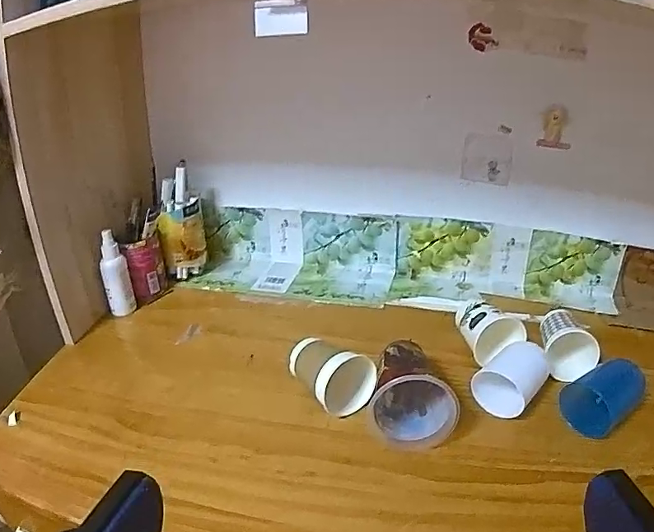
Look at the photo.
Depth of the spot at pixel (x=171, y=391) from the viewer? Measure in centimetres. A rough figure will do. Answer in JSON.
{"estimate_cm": 58}
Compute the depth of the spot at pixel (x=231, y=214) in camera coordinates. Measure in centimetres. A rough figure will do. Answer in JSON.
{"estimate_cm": 85}
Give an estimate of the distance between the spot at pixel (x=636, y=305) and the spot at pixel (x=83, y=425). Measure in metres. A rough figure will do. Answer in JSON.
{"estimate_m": 0.82}
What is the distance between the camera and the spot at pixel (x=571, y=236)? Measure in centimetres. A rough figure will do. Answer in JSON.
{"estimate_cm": 71}
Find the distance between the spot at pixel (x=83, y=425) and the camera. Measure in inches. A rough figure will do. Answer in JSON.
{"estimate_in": 21}
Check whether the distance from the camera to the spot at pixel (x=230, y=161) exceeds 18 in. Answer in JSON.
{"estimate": true}
